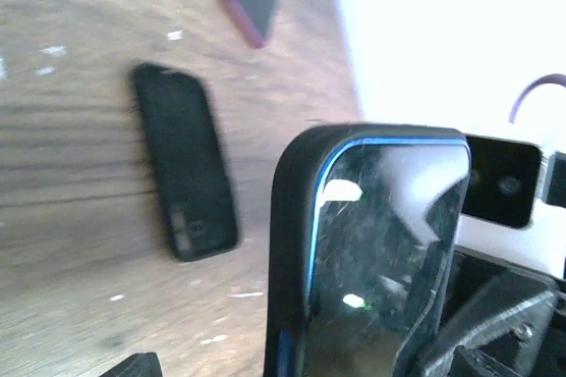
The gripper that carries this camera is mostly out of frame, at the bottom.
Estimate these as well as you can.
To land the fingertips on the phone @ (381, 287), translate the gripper 0.021 m right, 0.011 m up and 0.020 m forward.
